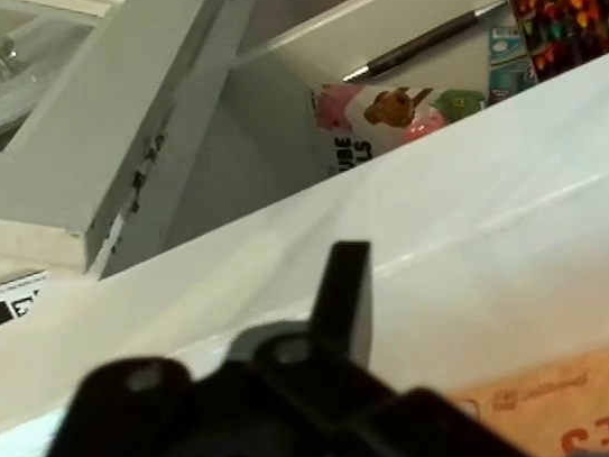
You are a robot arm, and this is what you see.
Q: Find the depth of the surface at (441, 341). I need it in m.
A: About 0.258 m.
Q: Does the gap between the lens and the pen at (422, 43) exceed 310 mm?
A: Yep
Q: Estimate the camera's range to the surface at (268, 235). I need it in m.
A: 0.289 m.
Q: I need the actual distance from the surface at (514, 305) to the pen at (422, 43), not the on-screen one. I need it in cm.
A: roughly 39.3 cm
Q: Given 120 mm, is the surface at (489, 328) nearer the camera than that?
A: Nope
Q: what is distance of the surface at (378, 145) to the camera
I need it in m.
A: The camera is 0.604 m from the surface at (378, 145).
